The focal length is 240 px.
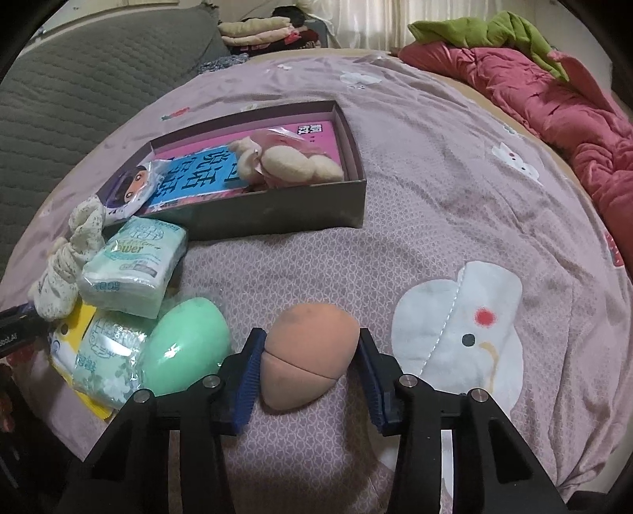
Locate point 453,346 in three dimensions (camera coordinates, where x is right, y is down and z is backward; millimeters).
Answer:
(74, 39, -108)

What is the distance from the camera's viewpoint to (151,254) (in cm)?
10.6

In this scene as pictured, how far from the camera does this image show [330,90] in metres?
0.331

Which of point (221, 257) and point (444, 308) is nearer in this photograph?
point (444, 308)

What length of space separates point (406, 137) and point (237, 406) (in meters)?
0.291

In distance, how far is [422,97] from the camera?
345 mm

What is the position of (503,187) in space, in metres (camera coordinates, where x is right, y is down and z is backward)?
(0.196, -0.086, -0.184)

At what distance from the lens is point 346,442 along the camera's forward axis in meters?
0.091

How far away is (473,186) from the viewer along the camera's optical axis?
0.182m

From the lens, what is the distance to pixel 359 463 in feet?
0.274

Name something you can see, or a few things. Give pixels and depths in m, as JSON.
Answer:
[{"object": "orange sponge", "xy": [309, 354], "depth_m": 0.094}, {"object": "rabbit toy", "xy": [289, 162], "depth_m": 0.123}, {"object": "purple bedspread", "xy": [455, 206], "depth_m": 0.178}, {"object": "green egg-shaped sponge", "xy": [186, 348], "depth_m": 0.092}, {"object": "box", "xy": [277, 222], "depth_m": 0.154}]

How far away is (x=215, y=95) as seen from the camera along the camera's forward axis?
43.7 cm

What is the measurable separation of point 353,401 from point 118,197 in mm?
276

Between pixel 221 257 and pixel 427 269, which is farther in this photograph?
pixel 221 257

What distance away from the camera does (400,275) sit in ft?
0.437

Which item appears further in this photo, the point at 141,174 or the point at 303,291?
the point at 141,174

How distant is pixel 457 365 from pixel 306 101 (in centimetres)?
40.2

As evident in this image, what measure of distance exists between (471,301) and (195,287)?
0.169m
